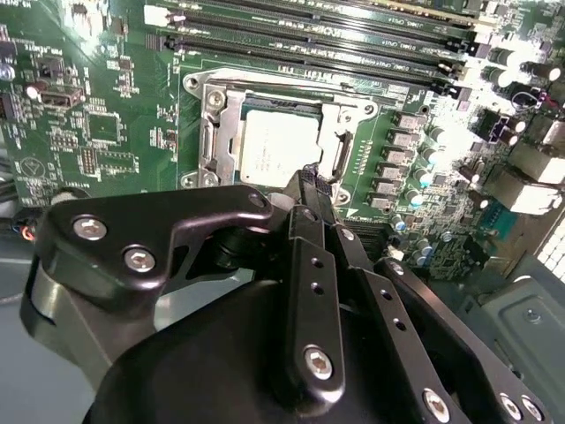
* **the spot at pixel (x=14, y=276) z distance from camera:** 0.21 m
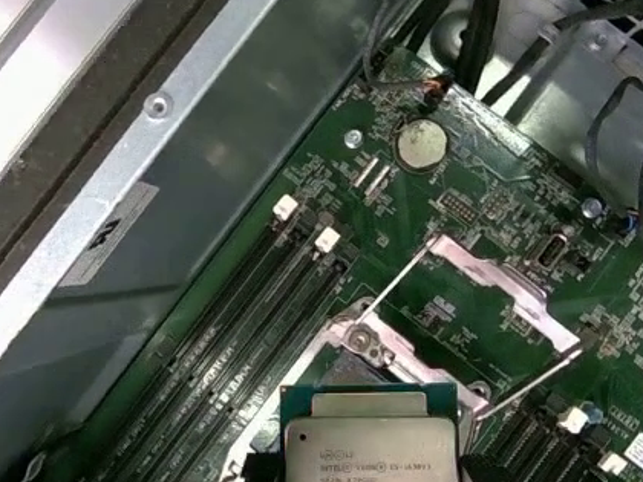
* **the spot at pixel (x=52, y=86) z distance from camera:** 0.28 m
